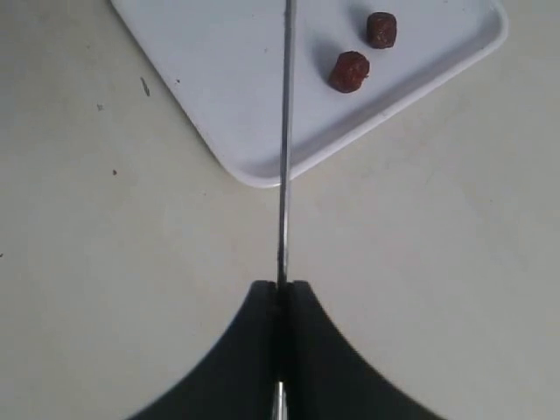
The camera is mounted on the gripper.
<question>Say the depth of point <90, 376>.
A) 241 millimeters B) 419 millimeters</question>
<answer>A)</answer>
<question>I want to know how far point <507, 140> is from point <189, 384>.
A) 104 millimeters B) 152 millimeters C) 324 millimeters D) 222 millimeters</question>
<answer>C)</answer>
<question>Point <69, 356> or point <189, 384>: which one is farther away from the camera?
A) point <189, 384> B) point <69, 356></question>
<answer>B)</answer>
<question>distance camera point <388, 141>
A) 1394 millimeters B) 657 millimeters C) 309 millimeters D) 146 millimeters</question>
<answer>C)</answer>
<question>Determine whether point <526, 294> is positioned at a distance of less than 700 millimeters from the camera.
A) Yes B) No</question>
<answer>A)</answer>
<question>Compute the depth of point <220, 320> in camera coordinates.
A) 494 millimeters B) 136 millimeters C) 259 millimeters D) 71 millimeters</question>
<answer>C)</answer>
